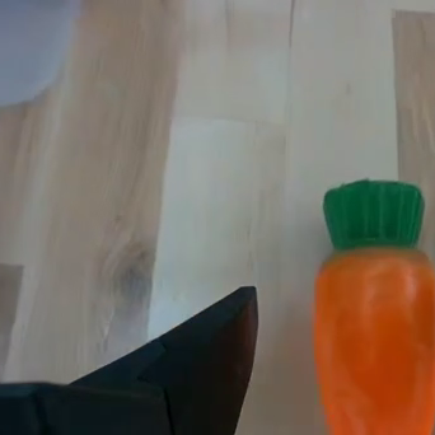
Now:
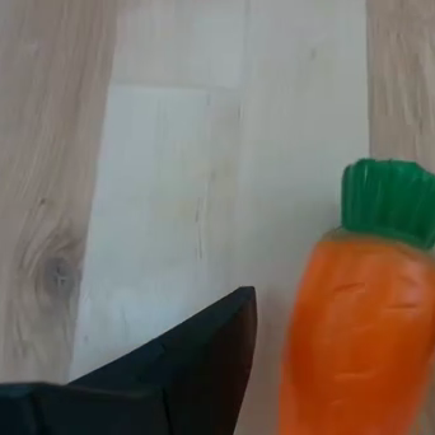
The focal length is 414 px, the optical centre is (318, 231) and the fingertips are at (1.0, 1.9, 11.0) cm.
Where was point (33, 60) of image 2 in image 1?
[109, 97]
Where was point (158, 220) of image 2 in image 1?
[215, 234]
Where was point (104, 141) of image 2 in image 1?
[169, 166]
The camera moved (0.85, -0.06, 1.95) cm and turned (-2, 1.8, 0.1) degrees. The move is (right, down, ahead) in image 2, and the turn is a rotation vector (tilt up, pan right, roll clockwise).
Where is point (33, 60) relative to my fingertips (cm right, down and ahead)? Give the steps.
In image 1: (109, 97)
Lens distortion: small
Without the rotation = (109, 97) rotated by (2, -1.8, -0.1) degrees = (89, 79)
Disparity in x = 89 - 33 = 56 px
Pixels from centre = 89 - 318 = -229 px
Depth = (focal length * move right - pixels from centre * move ahead) / disparity = (414 * 0.85 - (-229) * 1.95) / 56 = (351.9 - (-446.55)) / 56 = 798.45 / 56 = 14.3 cm
Right of the camera: about -10.0 cm
Down from the camera: about -6.0 cm
From the fingertips = (right, down, depth) - fingertips = (-10.0, -6.0, 14.3) - (1.0, 1.9, 11.0) = (-11.0, -7.9, 3.3) cm
If I closed now, would that point be between the fingertips? no
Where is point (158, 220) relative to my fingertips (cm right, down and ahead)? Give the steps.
In image 1: (215, 234)
Lens distortion: small
Without the rotation = (215, 234) rotated by (2, -1.8, -0.1) degrees = (201, 220)
Disparity in x = 201 - 158 = 43 px
Pixels from centre = 201 - 318 = -117 px
Depth = (focal length * move right - pixels from centre * move ahead) / disparity = (414 * 0.85 - (-117) * 1.95) / 43 = (351.9 - (-228.15)) / 43 = 580.05 / 43 = 13.5 cm
Right of the camera = (x - centre x) * depth / focal length = (158 - 318) * 13.5 / 414 = -5.2 cm
Down from the camera = (y - centre y) * depth / focal length = (220 - 231) * 13.5 / 414 = -0.4 cm
From the fingertips = (right, down, depth) - fingertips = (-5.2, -0.4, 13.5) - (1.0, 1.9, 11.0) = (-6.2, -2.3, 2.5) cm
If I closed now, would that point be between the fingertips? no
